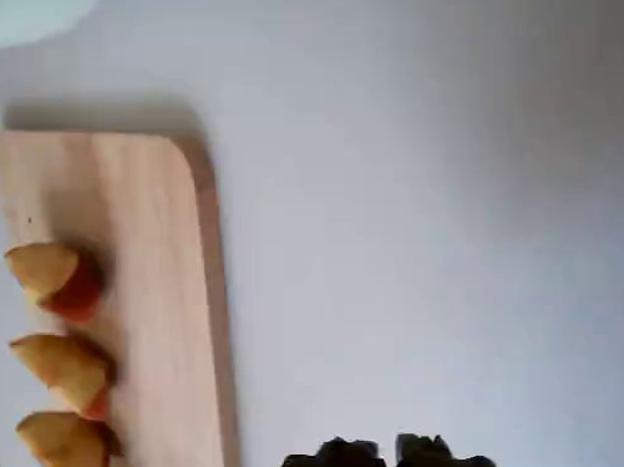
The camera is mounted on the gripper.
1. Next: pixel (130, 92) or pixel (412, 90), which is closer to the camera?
pixel (412, 90)
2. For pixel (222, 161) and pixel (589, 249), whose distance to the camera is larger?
pixel (222, 161)
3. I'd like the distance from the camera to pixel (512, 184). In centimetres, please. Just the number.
11.2
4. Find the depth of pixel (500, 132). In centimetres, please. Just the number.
11.1
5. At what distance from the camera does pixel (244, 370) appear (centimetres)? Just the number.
17.9
